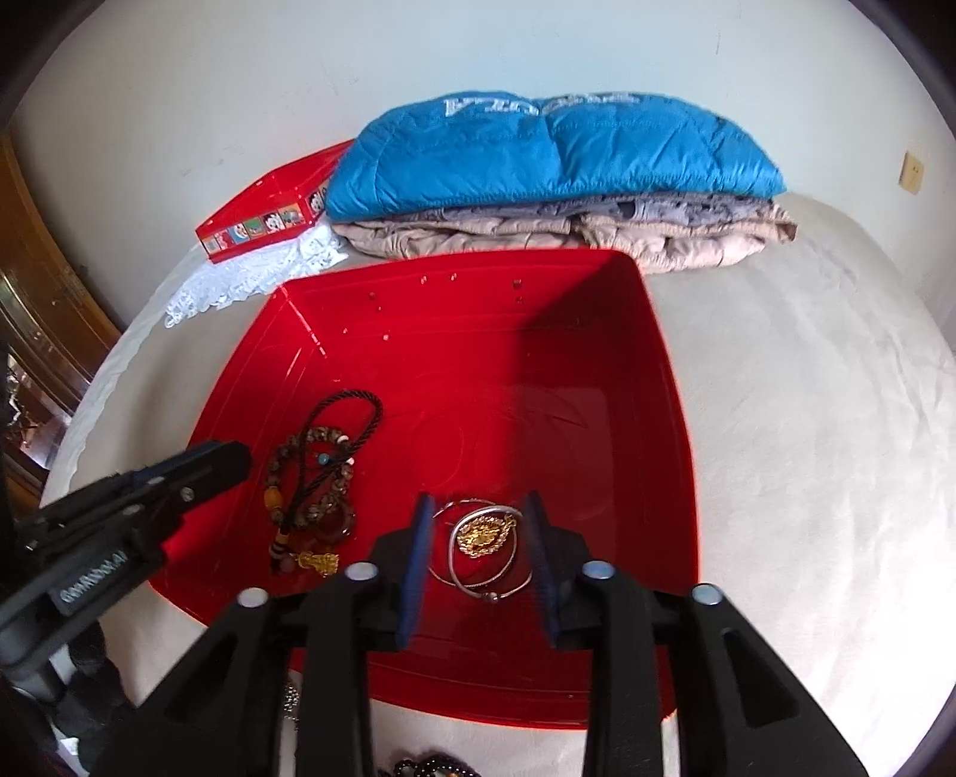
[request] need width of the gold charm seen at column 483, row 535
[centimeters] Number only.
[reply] 1.9
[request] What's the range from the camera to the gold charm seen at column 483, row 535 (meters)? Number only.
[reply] 0.177
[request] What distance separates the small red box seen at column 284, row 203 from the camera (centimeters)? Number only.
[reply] 36.4
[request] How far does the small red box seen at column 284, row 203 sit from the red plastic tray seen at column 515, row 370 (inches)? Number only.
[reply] 14.8
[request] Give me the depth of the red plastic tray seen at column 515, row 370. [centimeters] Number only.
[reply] 24.1
